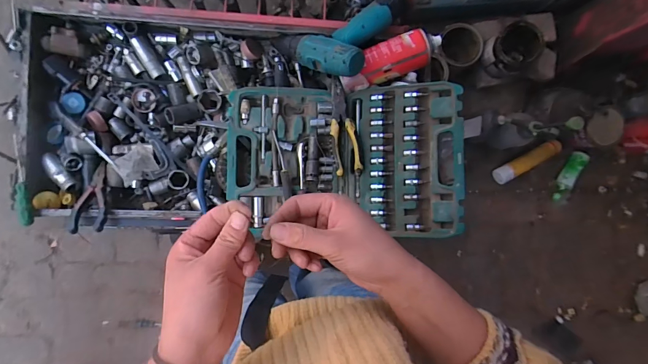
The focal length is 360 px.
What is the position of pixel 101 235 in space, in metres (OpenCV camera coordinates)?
(-0.783, 0.187, 1.262)

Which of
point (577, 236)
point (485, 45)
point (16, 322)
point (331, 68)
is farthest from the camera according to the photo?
point (577, 236)

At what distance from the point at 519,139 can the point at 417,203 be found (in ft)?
2.413

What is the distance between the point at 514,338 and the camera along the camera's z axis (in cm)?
33.3

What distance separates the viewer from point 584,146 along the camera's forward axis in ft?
3.955

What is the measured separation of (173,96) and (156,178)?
0.148 meters

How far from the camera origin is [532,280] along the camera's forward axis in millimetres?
1352

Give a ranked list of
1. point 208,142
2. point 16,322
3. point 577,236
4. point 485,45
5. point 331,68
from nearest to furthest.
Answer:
1. point 331,68
2. point 208,142
3. point 485,45
4. point 16,322
5. point 577,236

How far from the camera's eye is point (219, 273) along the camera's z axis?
0.948 feet

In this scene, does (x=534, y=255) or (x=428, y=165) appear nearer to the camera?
(x=428, y=165)

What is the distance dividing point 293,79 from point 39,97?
426 mm

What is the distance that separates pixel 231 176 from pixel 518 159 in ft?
3.618

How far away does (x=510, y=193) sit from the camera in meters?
1.337

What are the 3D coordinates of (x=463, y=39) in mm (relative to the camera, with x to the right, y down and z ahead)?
(526, -537, 1350)

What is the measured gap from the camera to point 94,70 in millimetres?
634

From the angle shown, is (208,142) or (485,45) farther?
(485,45)

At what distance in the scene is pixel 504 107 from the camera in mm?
1264

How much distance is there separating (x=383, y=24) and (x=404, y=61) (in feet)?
0.239

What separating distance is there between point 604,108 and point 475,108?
1.256ft

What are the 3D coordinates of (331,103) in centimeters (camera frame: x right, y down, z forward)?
(1.3, -13.4, 60.9)

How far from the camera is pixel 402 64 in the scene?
1.936 ft

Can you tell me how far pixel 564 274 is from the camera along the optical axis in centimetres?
142.4
